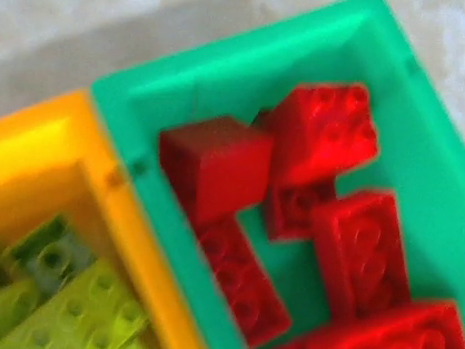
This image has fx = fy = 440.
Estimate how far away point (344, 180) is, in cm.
22.0
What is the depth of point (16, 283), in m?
0.18
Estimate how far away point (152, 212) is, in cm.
14.4
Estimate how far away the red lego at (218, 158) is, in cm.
18.7
